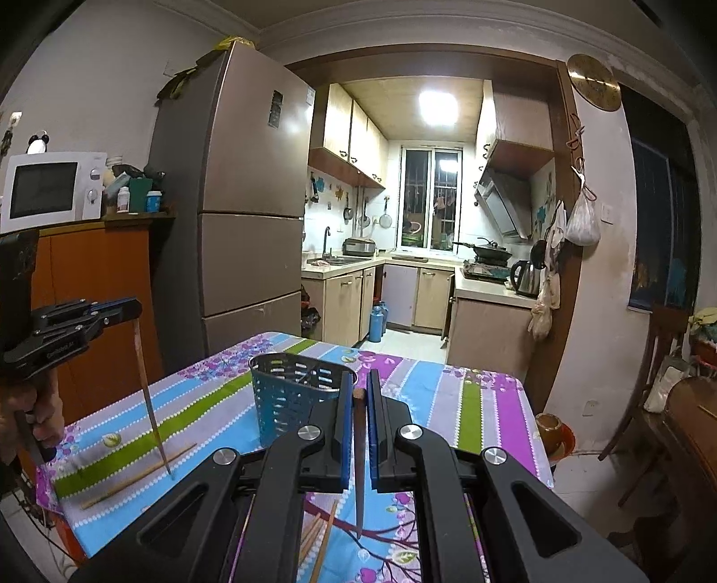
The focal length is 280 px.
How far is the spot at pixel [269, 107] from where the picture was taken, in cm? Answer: about 85.2 cm
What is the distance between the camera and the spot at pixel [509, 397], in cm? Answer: about 53.6 cm
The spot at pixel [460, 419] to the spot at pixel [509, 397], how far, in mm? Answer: about 167 mm
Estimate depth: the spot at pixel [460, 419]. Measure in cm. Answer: about 46.4 cm
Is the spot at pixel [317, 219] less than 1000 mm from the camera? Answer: no
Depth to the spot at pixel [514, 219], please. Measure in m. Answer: about 1.744 m
